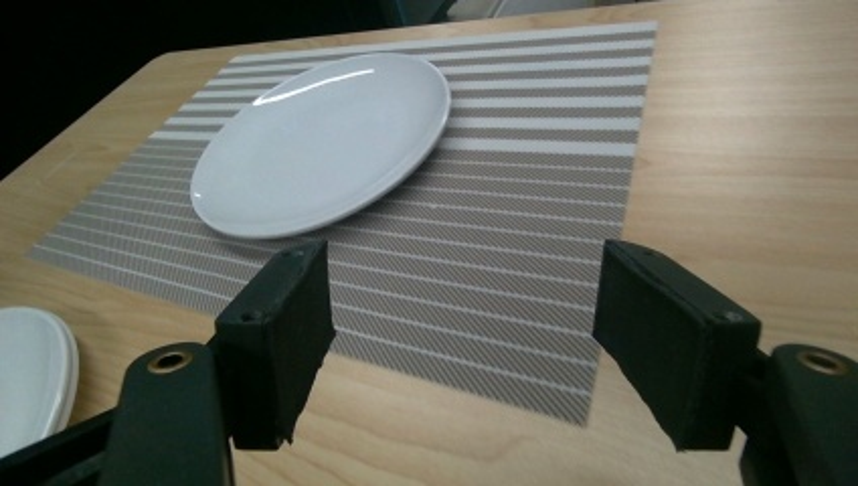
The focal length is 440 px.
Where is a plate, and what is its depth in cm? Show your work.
Pixel: (334, 136)
Edges: (195, 209), (446, 83)
Span in pixels = sqrt((446 - 195)**2 + (209 - 83)**2) = 281 px
Physical span ~ 19.7 cm
Distance = focal length * physical span / span in pixels = 440 * 19.7 / 281 = 30.8 cm
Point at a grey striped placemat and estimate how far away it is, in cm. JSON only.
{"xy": [466, 258], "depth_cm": 23.2}
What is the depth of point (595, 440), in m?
0.163
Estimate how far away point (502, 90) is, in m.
0.322
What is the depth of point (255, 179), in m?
0.330
